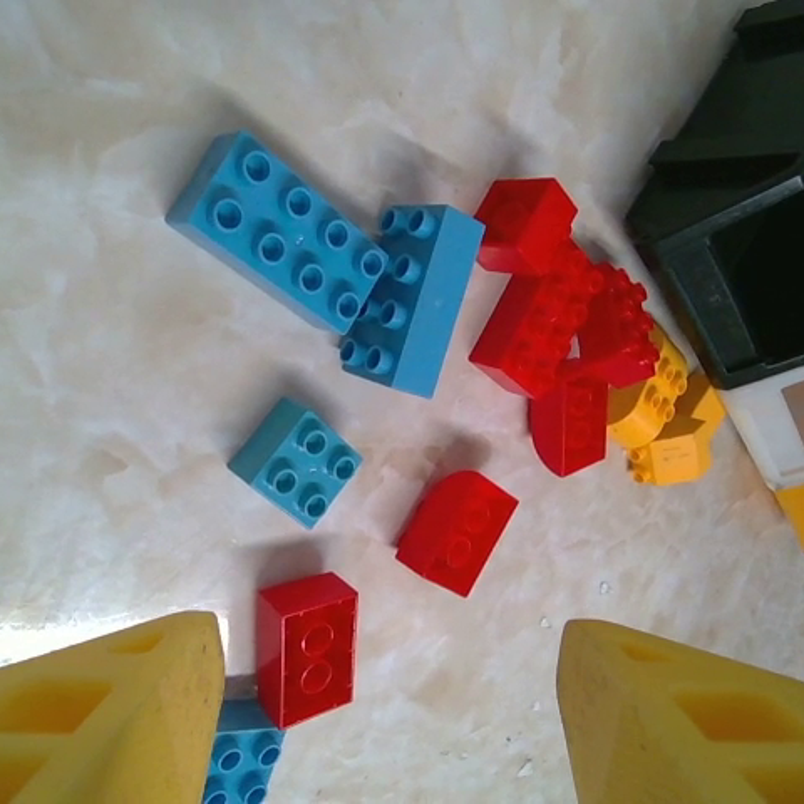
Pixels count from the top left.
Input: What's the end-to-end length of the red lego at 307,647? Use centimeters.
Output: Probably 5.3 centimeters.
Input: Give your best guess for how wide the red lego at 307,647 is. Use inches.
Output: I'd say 1.4 inches.
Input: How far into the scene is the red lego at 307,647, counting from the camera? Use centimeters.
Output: 23.9 centimeters or so.
